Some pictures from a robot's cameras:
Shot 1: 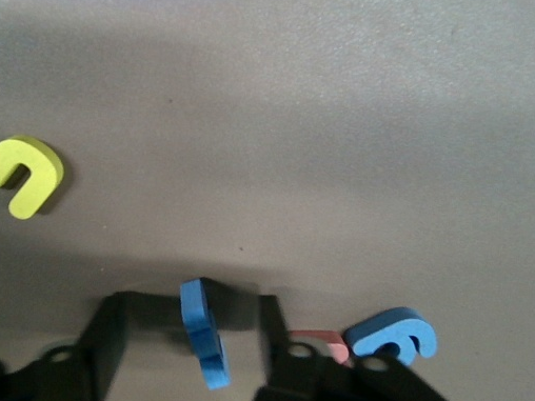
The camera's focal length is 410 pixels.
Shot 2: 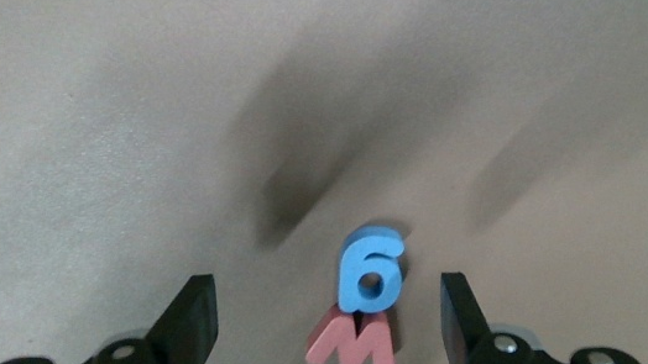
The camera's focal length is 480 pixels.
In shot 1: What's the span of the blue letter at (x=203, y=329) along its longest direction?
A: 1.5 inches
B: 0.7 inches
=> A
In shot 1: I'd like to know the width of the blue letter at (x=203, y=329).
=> 0.4 inches
